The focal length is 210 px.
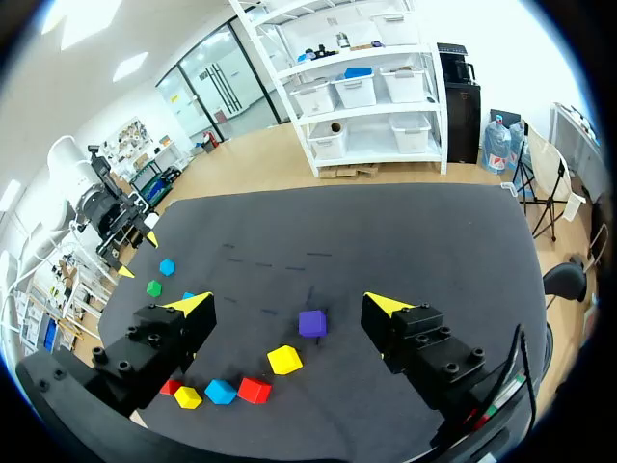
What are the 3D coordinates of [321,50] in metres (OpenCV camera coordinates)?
(0.178, -1.211, 1.020)

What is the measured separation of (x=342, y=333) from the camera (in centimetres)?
23.8

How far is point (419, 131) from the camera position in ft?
3.735

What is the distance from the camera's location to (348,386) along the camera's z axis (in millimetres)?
184

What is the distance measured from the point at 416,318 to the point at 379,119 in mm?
1999

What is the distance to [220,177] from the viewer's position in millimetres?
2856

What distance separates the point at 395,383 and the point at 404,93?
4.756 ft

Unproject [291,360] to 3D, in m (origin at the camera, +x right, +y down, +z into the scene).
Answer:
(-0.005, 0.166, 0.210)

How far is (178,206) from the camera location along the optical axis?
0.773 metres

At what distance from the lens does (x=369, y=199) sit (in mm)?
383

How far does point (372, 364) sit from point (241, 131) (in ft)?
13.804

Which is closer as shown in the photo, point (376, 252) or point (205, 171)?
point (376, 252)

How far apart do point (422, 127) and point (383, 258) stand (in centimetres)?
135.1

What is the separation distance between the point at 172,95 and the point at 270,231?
4.703 metres

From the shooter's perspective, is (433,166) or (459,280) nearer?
(459,280)

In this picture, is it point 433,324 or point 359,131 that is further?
point 359,131

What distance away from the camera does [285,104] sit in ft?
4.435

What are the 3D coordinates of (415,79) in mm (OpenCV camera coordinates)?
(744, -909, 863)

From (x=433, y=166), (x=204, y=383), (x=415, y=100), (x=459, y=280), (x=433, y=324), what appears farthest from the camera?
(x=433, y=166)

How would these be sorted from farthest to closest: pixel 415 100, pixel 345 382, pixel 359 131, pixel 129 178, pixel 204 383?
pixel 129 178 → pixel 359 131 → pixel 415 100 → pixel 204 383 → pixel 345 382

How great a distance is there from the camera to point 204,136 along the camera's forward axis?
3.846 meters

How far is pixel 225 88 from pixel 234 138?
3.813 ft

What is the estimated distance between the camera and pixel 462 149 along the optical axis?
1145 mm
